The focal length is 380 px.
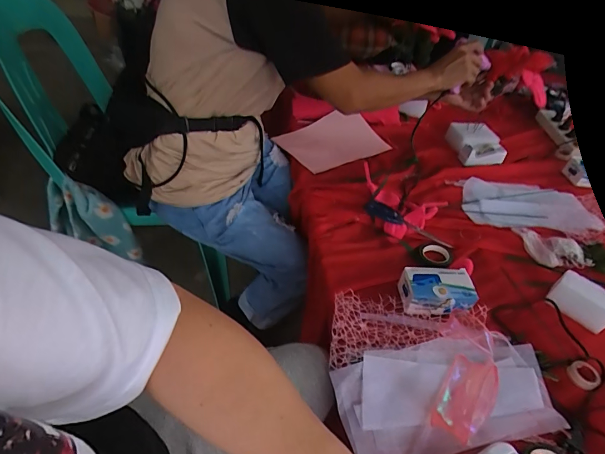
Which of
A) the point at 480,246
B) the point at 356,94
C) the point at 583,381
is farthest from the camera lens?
the point at 480,246

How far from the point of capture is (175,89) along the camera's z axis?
710mm

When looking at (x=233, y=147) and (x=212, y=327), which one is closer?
(x=212, y=327)

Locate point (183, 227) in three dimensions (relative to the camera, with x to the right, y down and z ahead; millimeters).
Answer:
(-255, 1, 811)

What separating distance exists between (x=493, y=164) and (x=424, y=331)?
1.850ft

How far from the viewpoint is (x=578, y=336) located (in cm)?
57.6

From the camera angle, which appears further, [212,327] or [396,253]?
[396,253]

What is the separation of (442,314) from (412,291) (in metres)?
0.064

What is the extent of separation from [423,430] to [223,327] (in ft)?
1.098

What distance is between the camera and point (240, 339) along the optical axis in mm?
279

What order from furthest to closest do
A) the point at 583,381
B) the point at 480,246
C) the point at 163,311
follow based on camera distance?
1. the point at 480,246
2. the point at 583,381
3. the point at 163,311

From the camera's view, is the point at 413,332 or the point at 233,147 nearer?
the point at 413,332

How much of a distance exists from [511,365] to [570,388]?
8.7cm

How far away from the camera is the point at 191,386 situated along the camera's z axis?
0.848ft

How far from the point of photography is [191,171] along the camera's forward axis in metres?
0.754

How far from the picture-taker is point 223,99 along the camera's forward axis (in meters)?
0.706

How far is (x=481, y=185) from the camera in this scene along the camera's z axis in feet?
2.859

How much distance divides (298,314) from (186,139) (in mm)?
450

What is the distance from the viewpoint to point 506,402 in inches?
19.87

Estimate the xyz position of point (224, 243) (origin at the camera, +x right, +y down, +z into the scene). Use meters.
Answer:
(-0.161, 0.035, 0.779)

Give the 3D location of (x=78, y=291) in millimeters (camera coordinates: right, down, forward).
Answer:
(-120, 35, 202)

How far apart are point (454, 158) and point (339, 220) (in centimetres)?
43.7

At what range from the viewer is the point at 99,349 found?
0.211m
